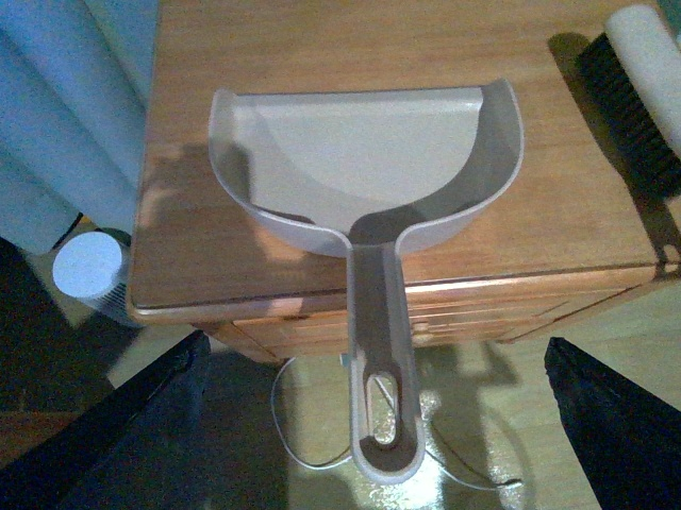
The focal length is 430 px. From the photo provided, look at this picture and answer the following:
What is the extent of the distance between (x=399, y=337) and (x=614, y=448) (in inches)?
5.13

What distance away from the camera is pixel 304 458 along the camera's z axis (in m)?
0.699

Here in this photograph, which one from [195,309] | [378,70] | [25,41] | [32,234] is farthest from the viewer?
[32,234]

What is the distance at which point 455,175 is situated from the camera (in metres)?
0.324

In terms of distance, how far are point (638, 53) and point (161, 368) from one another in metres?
0.355

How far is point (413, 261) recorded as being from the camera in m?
0.299

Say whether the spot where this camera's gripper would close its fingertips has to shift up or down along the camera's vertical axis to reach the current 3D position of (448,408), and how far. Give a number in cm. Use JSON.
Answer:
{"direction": "down", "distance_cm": 22.7}

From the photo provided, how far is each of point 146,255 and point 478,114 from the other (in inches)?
11.03

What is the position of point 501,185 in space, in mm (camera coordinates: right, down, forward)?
(100, -46, 261)

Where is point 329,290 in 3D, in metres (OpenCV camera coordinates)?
(-0.007, 0.021, 0.292)

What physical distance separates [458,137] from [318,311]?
6.97 inches

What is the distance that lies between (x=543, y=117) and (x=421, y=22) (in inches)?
5.47

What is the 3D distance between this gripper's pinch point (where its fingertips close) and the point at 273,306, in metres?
0.197

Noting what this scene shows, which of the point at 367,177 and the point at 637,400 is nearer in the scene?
the point at 637,400

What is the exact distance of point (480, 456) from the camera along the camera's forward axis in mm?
678

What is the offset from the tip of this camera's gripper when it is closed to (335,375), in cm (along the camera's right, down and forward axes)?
(-1.7, 18.2, 64.6)

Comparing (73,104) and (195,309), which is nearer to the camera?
(195,309)

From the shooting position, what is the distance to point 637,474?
73 millimetres

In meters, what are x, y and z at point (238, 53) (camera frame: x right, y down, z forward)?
(-0.090, -0.183, 0.373)

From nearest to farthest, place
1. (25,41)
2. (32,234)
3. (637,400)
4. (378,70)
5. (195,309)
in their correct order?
1. (637,400)
2. (195,309)
3. (378,70)
4. (25,41)
5. (32,234)

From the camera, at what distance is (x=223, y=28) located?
0.387 meters

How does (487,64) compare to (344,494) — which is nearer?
(487,64)

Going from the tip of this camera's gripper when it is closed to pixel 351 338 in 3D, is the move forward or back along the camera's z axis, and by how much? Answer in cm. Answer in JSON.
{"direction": "forward", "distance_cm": 10.6}

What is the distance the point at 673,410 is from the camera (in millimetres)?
71

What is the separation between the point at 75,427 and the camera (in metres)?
0.068

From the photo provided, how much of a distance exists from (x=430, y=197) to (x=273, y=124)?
14.0cm

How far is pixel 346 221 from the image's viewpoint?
12.27 inches
